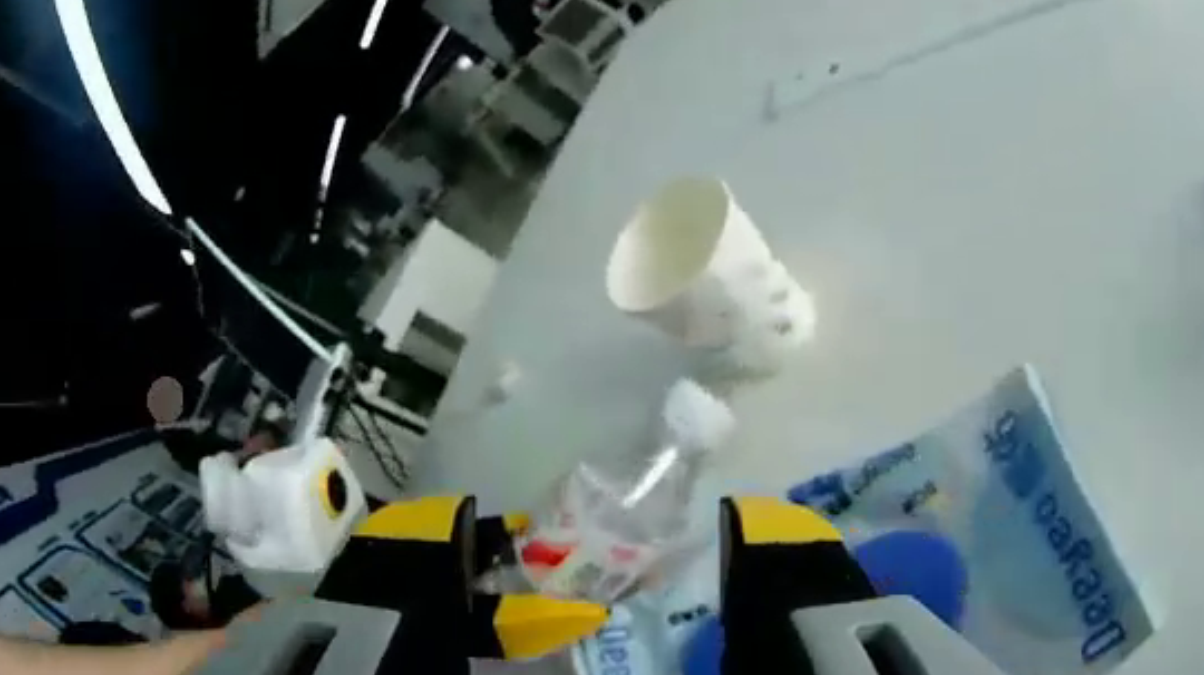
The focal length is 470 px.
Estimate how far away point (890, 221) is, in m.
0.196
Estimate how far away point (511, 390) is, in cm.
43.1
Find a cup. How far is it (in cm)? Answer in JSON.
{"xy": [754, 304], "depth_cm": 18.3}
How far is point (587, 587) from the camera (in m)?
0.178
